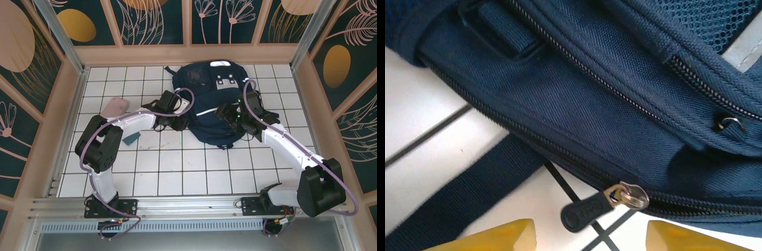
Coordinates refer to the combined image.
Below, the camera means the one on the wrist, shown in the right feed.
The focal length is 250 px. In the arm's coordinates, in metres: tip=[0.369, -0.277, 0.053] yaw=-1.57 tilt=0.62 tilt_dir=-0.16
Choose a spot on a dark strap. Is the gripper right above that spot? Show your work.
Dark strap: pixel (455, 202)
Where the gripper would land: (587, 224)
Error right in the picture ≈ -0.063 m
Error up in the picture ≈ 0.008 m
Picture right, in the arm's axes = (cos(yaw), sin(yaw)) = (cos(-1.57), sin(-1.57)) = (0.001, -1.000)
Picture up, in the arm's axes = (-sin(yaw), cos(yaw)) = (1.000, 0.001)
Move = error right × picture right + error up × picture up = -0.063 × (0.001, -1.000) + 0.008 × (1.000, 0.001) = (0.008, 0.063) m
Goal = tip + move = (0.369, -0.277) + (0.008, 0.063) = (0.377, -0.214) m
Distance to move = √(0.008² + 0.063²) = 0.064 m
Lined up (within 0.02 m)? 0.064 ≥ 0.02, so no
